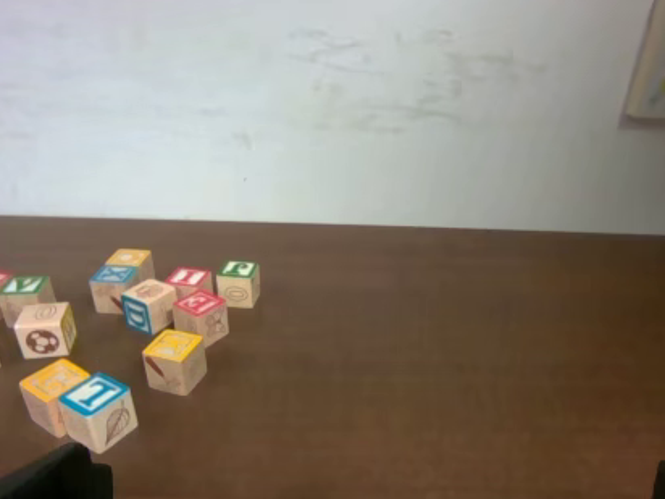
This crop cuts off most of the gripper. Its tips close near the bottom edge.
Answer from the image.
how much left or right till im lined up with the green-faced cube near (238,278)
left by 3.9 inches
Where's the blue-faced cube near (97,409) relative to the claw, left or right?
left
Which direction, left or right, aligns the end effector with the red-faced cube near (202,317)?
left
Along the gripper's pointing direction, would the red-faced cube near (202,317) lie beyond a 19 inches advance? (yes/no)
no
how far ahead of the gripper tips is the green-faced cube near (238,278) along its axis
13.1 inches
What's the camera's distance to the blue-faced cube near (97,409)?
11.8 inches
